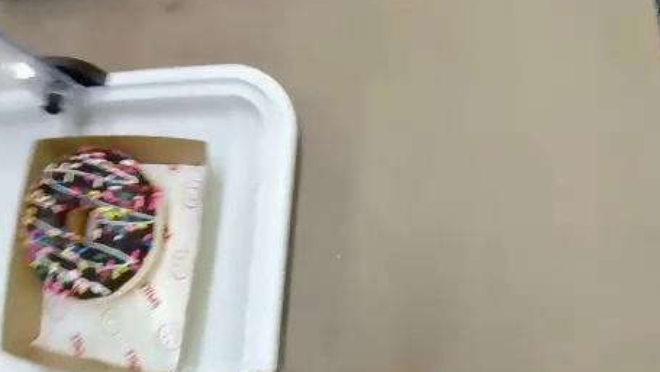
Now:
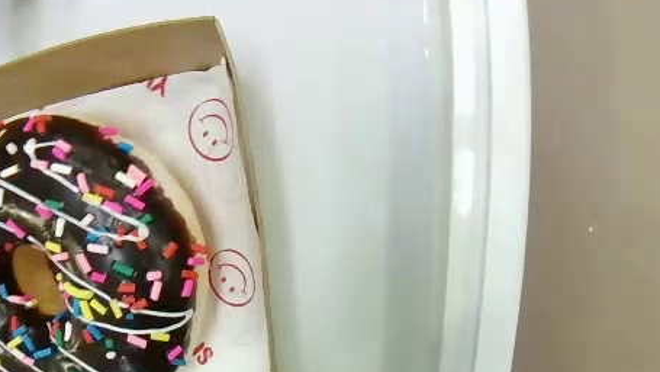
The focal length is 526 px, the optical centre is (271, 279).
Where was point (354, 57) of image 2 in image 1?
[227, 171]
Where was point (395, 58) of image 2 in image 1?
[243, 172]
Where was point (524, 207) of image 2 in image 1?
[284, 230]
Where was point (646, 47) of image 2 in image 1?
[373, 164]
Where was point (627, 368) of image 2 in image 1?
[366, 332]
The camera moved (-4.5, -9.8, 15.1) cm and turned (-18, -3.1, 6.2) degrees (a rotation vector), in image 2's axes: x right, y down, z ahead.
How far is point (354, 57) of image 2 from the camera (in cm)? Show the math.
Same point in image 1: (227, 171)
Lens distortion: too large to triangulate
Depth by eye ≈ 13.2 cm
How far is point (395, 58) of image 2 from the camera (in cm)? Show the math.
Same point in image 1: (243, 172)
Lens distortion: too large to triangulate
Depth by eye ≈ 12.8 cm
